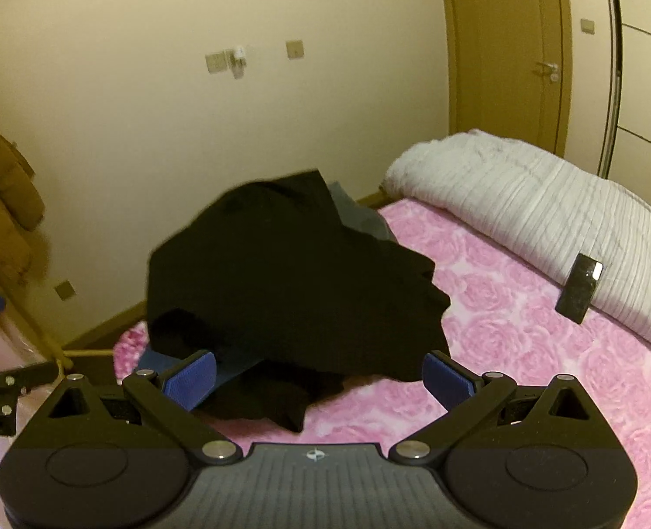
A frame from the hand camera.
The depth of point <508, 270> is 62.8 centimeters.
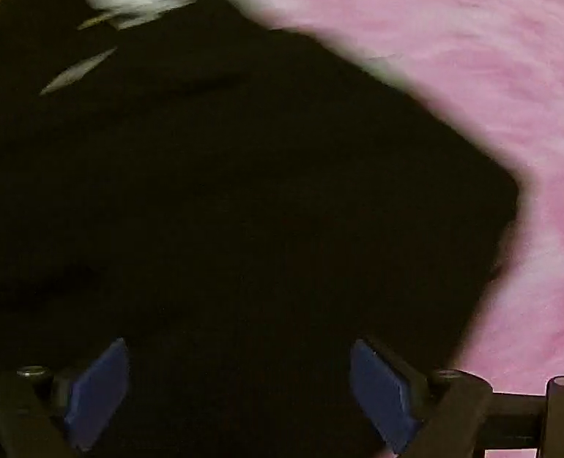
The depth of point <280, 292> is 27.8 centimeters.
